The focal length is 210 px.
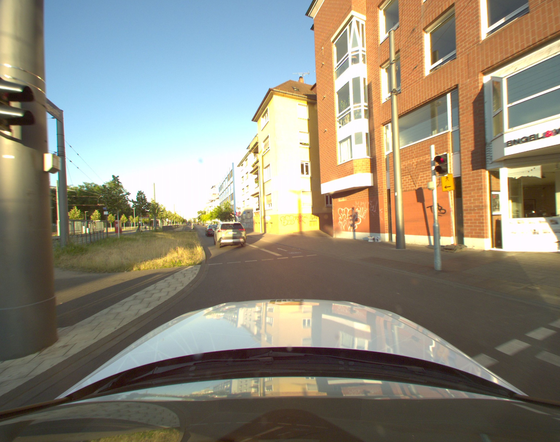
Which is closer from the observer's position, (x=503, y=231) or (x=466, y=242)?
(x=503, y=231)

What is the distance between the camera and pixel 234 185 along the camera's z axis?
190 ft

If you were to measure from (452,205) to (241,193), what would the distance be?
147ft

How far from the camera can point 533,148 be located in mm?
6234

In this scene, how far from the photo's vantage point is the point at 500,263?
230 inches

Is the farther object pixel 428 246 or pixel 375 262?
pixel 428 246

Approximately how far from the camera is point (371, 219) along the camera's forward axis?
41.6 feet

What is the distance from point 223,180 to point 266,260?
7358 cm

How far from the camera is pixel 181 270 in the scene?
6626mm

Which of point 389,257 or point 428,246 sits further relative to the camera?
point 428,246

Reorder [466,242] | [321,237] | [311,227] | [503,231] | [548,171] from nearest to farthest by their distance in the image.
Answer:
[503,231]
[466,242]
[548,171]
[321,237]
[311,227]

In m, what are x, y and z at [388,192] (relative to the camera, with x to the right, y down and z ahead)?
(5.87, -1.50, 11.77)

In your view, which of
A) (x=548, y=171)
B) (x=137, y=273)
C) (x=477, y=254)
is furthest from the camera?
(x=548, y=171)

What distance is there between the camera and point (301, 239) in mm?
16019

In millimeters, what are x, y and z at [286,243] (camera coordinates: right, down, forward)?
(194, 1574, 13729)

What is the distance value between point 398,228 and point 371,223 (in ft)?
10.5

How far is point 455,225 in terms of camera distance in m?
8.80

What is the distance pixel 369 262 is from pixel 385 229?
543 centimetres

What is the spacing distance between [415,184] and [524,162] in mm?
3512

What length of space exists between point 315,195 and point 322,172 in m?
8.65

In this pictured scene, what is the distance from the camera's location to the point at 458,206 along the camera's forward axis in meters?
8.43

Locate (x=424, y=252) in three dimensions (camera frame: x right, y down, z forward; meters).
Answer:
(5.37, 1.23, 7.98)

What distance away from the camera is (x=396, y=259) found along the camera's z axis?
739 centimetres
